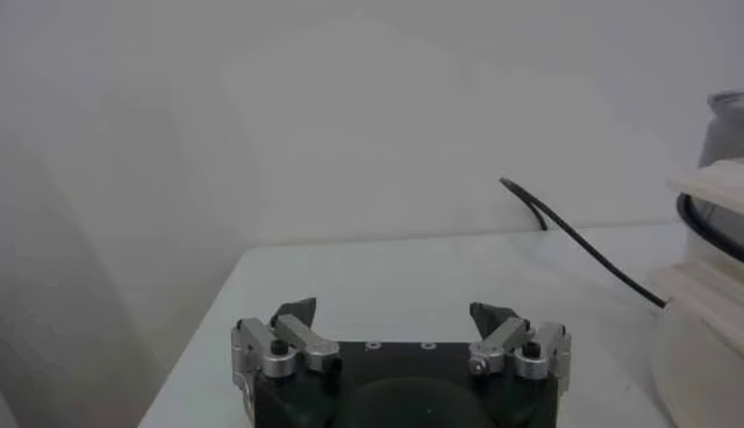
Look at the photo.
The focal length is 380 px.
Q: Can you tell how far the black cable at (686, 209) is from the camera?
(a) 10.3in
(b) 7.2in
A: a
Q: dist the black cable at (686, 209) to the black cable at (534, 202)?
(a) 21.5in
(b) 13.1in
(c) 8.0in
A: c
